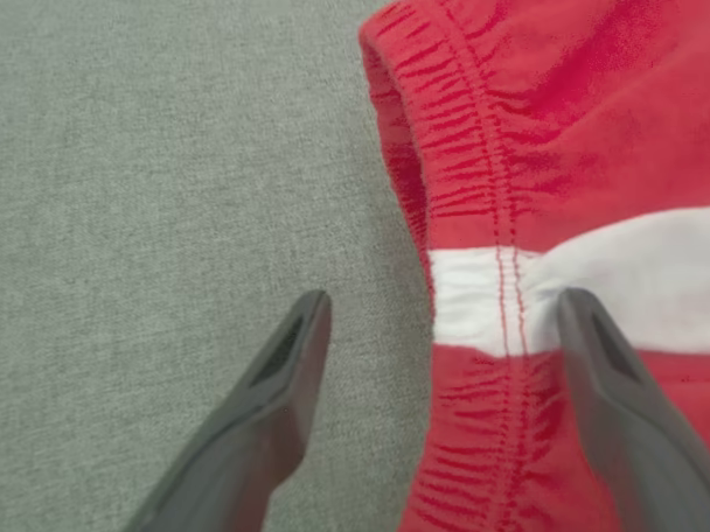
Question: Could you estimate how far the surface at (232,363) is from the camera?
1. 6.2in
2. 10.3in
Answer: 1.

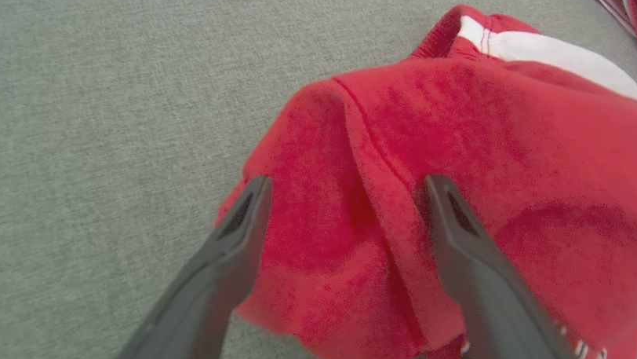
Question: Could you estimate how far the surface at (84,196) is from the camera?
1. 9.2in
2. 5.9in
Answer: 2.

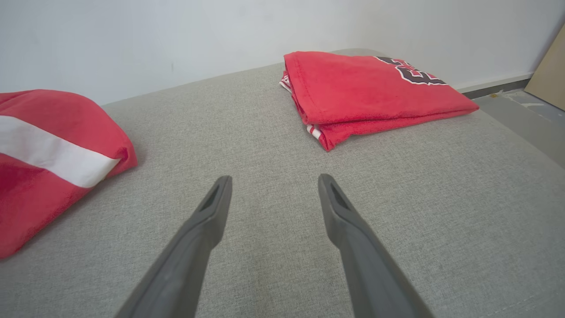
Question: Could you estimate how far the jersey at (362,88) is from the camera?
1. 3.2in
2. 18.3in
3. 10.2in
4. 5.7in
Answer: 3.

